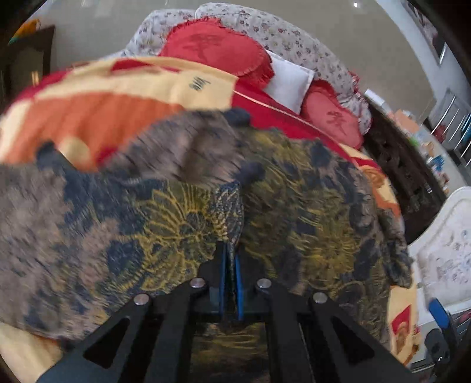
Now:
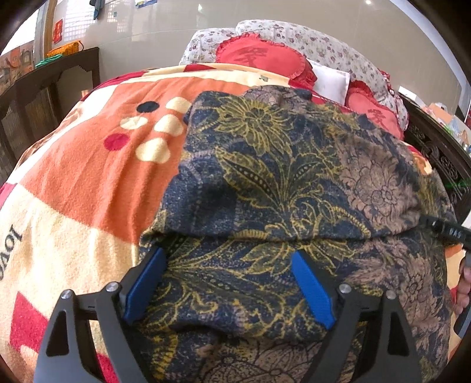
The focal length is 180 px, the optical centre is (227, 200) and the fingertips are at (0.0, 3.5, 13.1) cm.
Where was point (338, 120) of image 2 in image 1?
[281, 160]
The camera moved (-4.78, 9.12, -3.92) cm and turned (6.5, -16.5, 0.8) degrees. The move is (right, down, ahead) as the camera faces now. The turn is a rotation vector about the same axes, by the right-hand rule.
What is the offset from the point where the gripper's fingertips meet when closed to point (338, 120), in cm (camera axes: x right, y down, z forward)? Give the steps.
Same point in image 1: (281, 160)
Lens distortion: too large to triangulate
Depth ≈ 19.3 cm
Right of the camera ≈ 14.9 cm
Down from the camera ≈ -10.8 cm
From the fingertips = (right, down, depth) − fingertips = (14.9, -10.8, 19.3) − (0.0, 3.5, 13.1) = (14.9, -14.3, 6.2) cm
Would closing now pinch that exact spot? no
